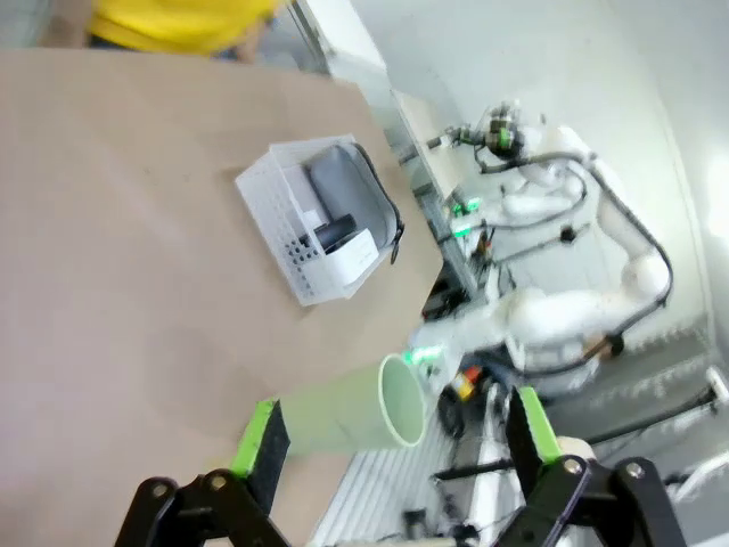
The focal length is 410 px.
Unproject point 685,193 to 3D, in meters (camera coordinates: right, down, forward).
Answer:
(2.716, -0.867, 2.773)

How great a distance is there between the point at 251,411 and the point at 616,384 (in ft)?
13.109

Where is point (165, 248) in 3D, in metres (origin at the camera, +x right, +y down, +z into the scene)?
(-0.206, -0.044, 0.377)

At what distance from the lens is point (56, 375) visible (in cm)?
24.3

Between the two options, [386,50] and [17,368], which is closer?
[17,368]

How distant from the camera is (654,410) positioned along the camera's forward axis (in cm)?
289.4

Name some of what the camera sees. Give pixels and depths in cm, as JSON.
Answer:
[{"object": "cup", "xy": [343, 403], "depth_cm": 35.1}, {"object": "basket", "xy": [279, 199], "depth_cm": 49.2}]

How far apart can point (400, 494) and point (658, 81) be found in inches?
137.29

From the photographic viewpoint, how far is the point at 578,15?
254.2 centimetres

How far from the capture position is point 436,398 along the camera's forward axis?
115.5 cm

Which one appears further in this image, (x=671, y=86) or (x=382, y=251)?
(x=671, y=86)

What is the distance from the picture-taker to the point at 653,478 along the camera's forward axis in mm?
80

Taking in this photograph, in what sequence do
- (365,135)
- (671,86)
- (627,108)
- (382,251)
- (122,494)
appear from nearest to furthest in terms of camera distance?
(122,494) < (382,251) < (365,135) < (671,86) < (627,108)

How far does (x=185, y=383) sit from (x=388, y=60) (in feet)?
12.124

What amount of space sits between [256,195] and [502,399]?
121.3 cm

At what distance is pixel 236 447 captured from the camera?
374mm

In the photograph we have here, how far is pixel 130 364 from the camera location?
305 mm

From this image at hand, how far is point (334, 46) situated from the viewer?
107.1 centimetres
